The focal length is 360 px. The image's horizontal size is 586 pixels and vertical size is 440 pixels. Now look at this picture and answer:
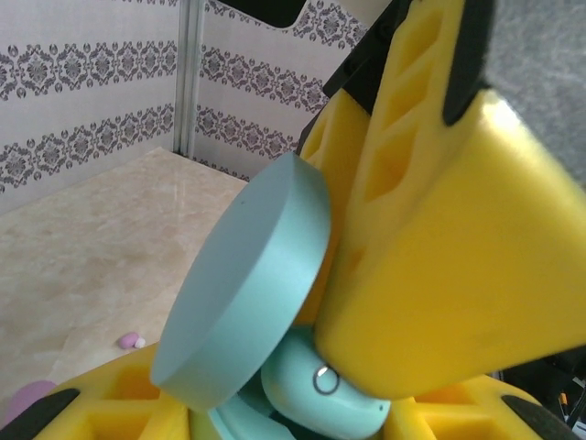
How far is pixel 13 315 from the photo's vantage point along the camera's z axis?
1.353ft

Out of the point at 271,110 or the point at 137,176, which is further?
the point at 271,110

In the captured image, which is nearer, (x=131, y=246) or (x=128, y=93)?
(x=131, y=246)

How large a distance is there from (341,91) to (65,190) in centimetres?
68.2

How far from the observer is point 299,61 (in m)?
0.724

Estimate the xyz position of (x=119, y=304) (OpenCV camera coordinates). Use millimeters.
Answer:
(-213, 104, 457)

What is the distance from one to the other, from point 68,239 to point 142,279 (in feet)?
0.461

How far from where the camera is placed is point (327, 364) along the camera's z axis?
2.09 inches

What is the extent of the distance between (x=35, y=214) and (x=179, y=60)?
0.444 meters

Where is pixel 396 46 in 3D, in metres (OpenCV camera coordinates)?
(0.021, -0.033, 0.067)

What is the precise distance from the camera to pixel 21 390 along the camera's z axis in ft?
1.094

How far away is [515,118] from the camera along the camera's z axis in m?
0.038

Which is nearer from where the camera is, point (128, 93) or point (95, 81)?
point (95, 81)

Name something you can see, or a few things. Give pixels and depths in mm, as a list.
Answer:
- open cyan case (248,293): 44 mm
- bench (111,248): 537 mm

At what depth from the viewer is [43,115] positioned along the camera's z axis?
55.5 cm

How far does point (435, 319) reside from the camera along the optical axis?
0.149ft

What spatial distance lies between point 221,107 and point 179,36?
168 mm

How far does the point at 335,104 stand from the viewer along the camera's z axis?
88 millimetres
